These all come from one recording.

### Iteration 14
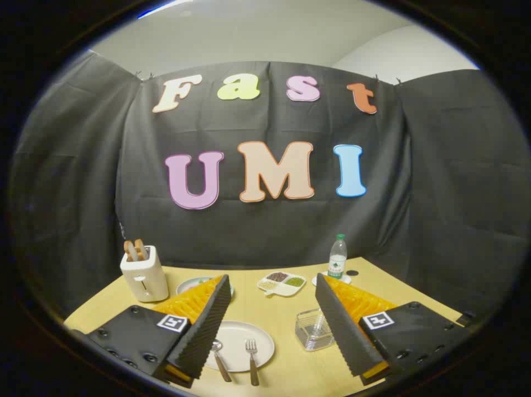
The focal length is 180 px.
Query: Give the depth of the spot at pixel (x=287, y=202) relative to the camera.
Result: 86.5 centimeters
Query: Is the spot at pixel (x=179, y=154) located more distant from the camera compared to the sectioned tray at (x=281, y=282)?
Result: yes
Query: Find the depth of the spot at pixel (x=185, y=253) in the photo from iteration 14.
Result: 85.3 centimeters
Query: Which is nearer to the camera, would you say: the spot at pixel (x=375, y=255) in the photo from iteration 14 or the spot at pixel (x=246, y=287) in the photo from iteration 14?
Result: the spot at pixel (x=246, y=287) in the photo from iteration 14

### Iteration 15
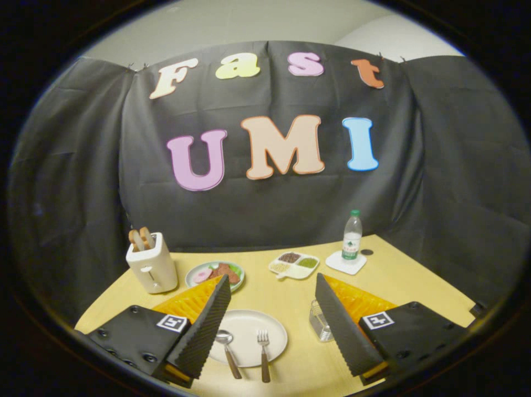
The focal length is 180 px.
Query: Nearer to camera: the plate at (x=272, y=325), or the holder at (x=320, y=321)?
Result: the holder

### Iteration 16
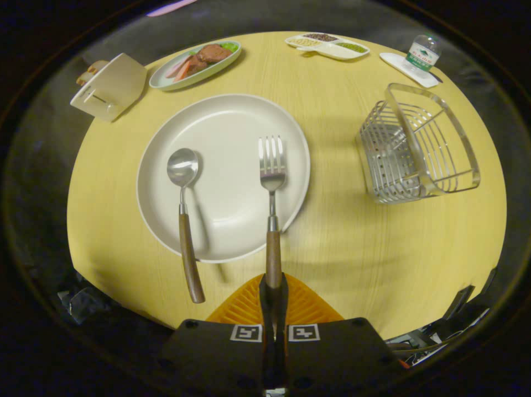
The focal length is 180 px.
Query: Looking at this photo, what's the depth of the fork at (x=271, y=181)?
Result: 17.3 centimeters
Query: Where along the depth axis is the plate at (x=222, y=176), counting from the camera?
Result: 20.5 centimeters
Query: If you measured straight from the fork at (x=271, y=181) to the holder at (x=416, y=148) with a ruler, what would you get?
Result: 13.0 centimeters

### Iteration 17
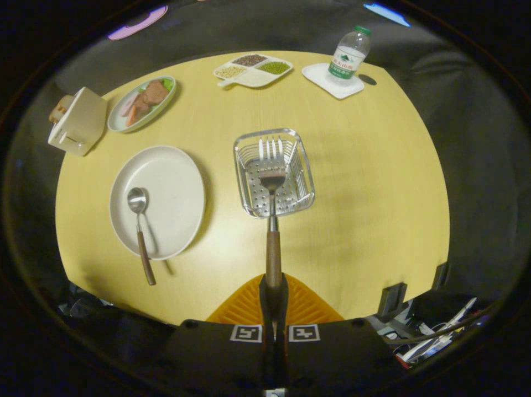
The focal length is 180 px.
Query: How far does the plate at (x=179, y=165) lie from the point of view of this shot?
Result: 29.0 centimeters
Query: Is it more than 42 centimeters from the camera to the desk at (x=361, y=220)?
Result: no
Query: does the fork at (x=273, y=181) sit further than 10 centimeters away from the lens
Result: yes

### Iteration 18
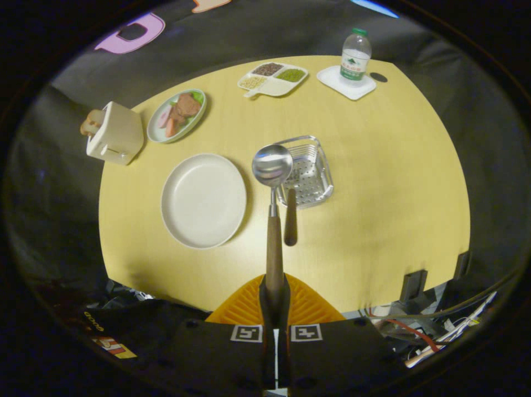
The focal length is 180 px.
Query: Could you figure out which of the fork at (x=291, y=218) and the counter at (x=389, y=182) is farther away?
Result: the counter
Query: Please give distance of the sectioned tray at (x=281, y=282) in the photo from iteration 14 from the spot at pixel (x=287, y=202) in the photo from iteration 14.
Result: 42.5 centimeters
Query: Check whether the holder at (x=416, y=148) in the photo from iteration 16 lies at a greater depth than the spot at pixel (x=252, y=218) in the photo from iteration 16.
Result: no
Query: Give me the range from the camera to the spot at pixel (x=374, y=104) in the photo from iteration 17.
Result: 32.1 centimeters
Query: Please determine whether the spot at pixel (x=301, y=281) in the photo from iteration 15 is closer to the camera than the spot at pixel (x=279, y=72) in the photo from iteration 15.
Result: yes
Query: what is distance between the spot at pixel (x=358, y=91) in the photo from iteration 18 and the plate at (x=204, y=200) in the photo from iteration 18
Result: 48.0 centimeters
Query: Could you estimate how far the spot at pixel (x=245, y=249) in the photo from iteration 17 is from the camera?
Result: 26.6 centimeters
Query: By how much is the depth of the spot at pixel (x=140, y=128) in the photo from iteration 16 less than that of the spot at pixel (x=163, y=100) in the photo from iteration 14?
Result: 53.2 centimeters
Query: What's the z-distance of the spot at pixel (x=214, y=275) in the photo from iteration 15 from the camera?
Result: 55.7 centimeters
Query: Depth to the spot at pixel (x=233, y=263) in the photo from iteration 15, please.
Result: 65.0 centimeters
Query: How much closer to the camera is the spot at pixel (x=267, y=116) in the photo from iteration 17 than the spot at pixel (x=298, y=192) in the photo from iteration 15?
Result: 51.1 centimeters
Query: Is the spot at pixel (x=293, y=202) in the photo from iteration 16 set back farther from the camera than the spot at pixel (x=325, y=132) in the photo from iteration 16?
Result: no
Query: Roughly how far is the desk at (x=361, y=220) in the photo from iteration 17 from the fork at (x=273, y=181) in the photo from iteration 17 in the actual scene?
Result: 18.9 centimeters
